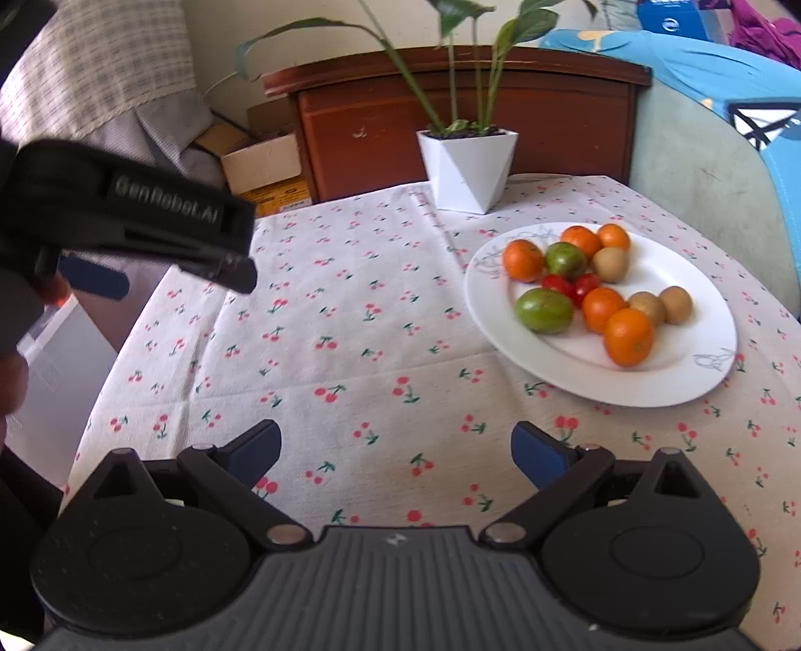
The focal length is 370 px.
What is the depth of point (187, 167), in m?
0.44
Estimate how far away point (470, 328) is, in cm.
23.4
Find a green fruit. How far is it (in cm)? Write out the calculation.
Location: (543, 310)
Edge pixels: (538, 332), (549, 288)
Size in pixels = √((549 − 538)² + (332 − 288)²) = 45 px
Actual size ≈ 2.6 cm
Distance from the camera = focal length × actual size / size in pixels = 370 × 2.6 / 45 = 21.4 cm
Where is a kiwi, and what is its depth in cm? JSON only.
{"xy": [677, 301], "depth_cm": 18.9}
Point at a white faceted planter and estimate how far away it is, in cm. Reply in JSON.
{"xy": [468, 170], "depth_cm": 33.1}
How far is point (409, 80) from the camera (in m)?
0.32
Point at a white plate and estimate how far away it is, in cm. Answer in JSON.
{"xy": [691, 358], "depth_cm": 17.2}
